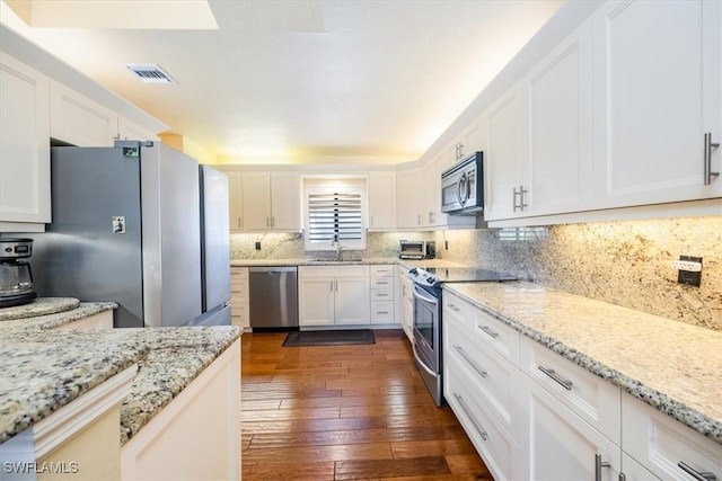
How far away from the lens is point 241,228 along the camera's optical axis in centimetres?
414

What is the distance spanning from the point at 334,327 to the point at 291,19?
3348 millimetres

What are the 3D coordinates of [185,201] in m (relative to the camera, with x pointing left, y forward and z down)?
(1.13, 1.87, -0.26)

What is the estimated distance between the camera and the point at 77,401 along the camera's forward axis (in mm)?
392

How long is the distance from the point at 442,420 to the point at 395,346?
54.2 inches

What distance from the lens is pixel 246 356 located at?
3.12m

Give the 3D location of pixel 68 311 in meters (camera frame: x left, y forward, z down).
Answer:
(1.51, 1.49, 0.37)

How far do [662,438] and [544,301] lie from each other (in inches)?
36.2

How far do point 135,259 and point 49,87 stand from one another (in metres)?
1.09

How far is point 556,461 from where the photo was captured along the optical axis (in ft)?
3.31

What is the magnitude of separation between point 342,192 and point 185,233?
9.26 feet

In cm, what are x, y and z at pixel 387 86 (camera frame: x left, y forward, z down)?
(-22, 245, -131)

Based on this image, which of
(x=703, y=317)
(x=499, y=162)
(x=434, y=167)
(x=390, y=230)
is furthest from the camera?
(x=390, y=230)

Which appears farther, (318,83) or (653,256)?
(318,83)

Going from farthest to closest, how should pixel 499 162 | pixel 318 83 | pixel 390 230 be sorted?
1. pixel 390 230
2. pixel 318 83
3. pixel 499 162

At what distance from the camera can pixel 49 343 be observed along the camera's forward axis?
1.83 ft

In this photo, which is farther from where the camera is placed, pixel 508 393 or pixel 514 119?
pixel 514 119

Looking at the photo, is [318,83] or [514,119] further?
[318,83]

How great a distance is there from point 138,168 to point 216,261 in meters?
0.83

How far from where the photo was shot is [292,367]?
9.32 ft

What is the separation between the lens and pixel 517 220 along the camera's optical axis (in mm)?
1794

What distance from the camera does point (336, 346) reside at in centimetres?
339

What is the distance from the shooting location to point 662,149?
0.92 metres
